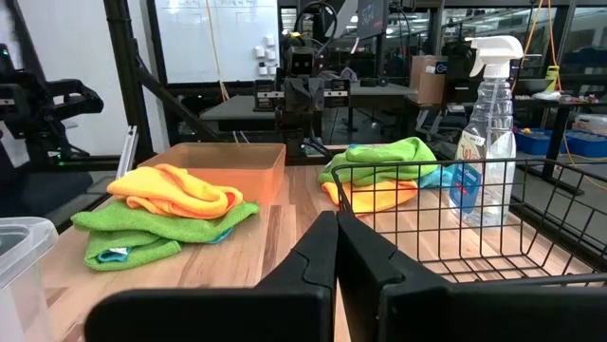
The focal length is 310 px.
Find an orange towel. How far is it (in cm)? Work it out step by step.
Location: (158, 188)
Edge pixels: (120, 178), (232, 206)
Span in the image = sqrt((232 - 120)^2 + (206 - 178)^2) = 115 px
True span: about 17.2 cm
Depth = focal length * true span / span in the image = 310 * 17.2 / 115 = 46.4 cm
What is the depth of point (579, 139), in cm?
339.2
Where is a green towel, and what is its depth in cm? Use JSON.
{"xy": [408, 150], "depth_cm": 58.2}
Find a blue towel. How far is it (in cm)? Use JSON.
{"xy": [429, 180], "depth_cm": 59.8}
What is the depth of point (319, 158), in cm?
77.1
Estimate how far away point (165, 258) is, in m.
0.41
